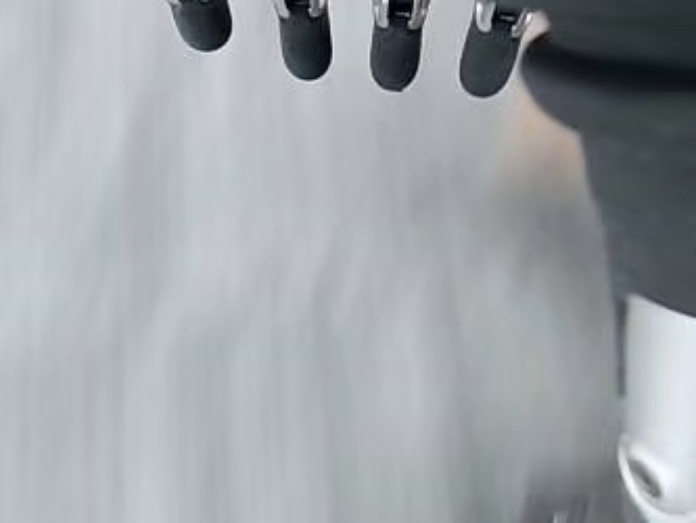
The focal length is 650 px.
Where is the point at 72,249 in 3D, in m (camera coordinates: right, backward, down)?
(-0.295, -0.703, -0.013)

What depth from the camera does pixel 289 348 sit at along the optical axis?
64.0 centimetres

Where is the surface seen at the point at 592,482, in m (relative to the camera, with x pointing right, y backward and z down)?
(0.210, -0.575, 0.189)

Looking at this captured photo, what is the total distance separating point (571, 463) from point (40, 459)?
19.67 inches

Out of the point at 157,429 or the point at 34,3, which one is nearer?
the point at 157,429

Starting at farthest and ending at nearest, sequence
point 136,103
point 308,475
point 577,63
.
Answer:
point 136,103, point 308,475, point 577,63

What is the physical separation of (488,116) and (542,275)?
0.18m

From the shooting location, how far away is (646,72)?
2.40 inches

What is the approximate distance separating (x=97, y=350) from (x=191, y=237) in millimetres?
147

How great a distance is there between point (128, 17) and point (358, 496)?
1.970 ft

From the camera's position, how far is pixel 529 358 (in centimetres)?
60.5

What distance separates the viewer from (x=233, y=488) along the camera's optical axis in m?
0.62

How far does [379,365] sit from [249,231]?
0.629ft

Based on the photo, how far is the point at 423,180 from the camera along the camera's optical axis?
66.3cm

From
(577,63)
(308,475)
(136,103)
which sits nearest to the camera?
(577,63)

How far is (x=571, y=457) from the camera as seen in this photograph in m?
0.58

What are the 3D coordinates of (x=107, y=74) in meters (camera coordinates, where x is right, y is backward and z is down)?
(-0.281, -0.758, -0.219)

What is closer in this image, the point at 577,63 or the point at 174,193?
the point at 577,63

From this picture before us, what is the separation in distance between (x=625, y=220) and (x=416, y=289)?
55.6 centimetres

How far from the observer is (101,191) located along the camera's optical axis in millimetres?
716

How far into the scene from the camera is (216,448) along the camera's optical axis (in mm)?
628

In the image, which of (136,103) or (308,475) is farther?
(136,103)

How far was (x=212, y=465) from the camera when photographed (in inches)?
24.62
